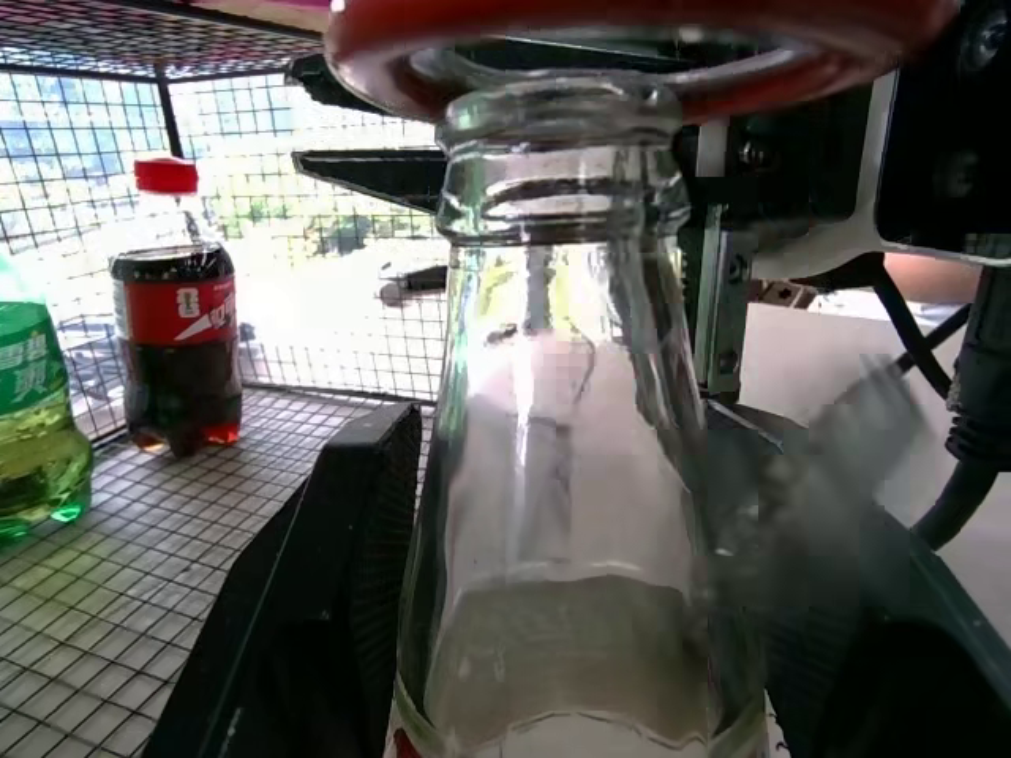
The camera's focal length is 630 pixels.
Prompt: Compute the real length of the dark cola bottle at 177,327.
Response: 16.2 cm

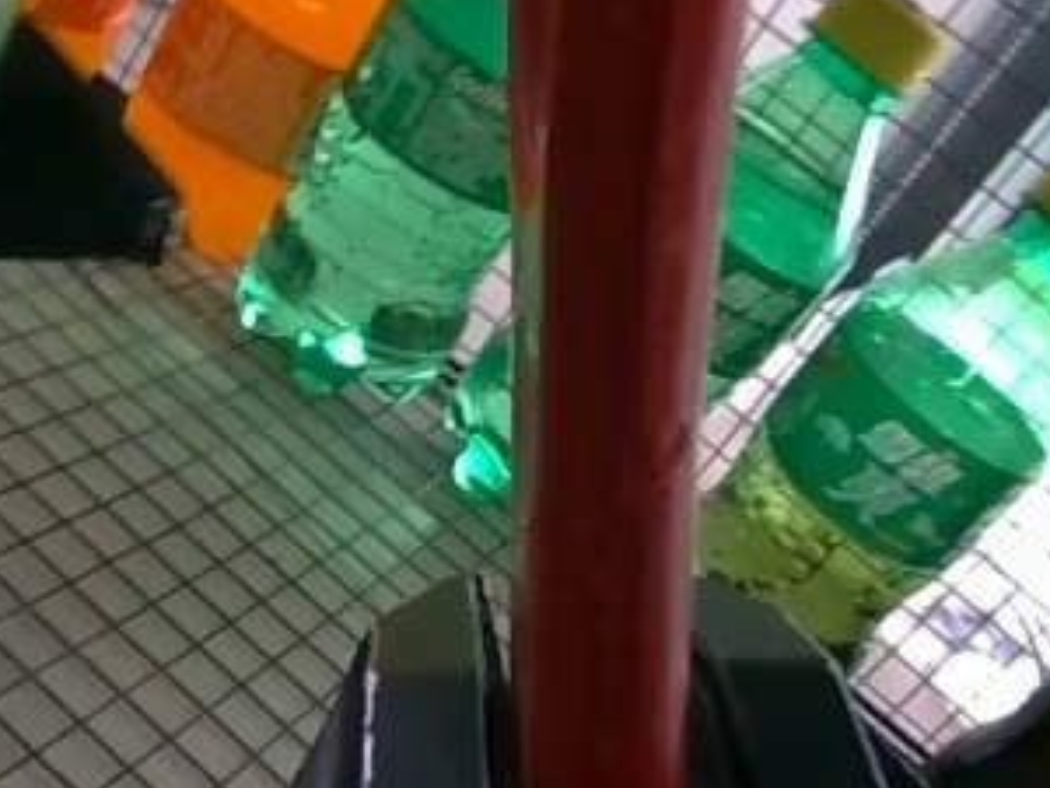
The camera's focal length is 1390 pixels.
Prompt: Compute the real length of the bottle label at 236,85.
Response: 4.8 cm

